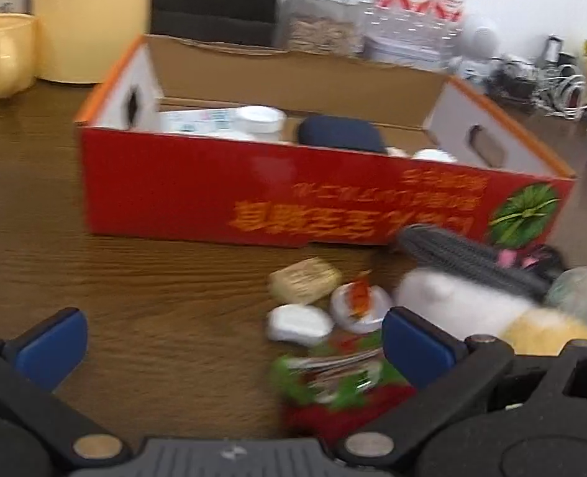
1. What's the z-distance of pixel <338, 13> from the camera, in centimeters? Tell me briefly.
Measured from the camera, pixel <338, 13> is 57.1 centimeters away.
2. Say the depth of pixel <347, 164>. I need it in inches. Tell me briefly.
From the viewpoint of this photo, pixel <347, 164> is 9.9 inches away.
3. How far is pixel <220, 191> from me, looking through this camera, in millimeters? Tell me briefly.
In camera coordinates, pixel <220, 191> has a depth of 250 millimeters.
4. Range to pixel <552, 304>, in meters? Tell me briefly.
Measured from the camera, pixel <552, 304> is 0.219 meters away.
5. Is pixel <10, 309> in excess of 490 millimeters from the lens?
No
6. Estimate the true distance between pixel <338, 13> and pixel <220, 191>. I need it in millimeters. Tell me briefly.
The distance from pixel <338, 13> to pixel <220, 191> is 435 millimeters.
